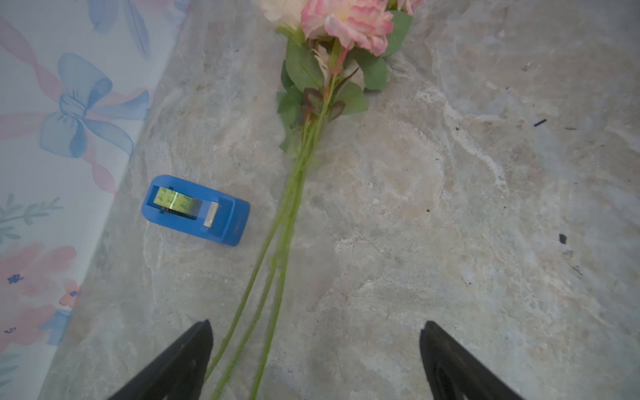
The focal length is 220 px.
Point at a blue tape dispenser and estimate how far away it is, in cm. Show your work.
Location: (183, 206)
Edge pixels: (147, 194), (245, 225)
Span in the image = sqrt((245 - 147)**2 + (225 - 194)**2) = 103 px
Physical span ~ 12.3 cm
Distance = focal length * physical span / span in the image = 220 * 12.3 / 103 = 26.3 cm
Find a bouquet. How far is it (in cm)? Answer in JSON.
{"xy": [343, 35], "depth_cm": 17.6}
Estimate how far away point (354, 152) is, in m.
0.239
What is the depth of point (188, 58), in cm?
39.4
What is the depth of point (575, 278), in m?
0.156
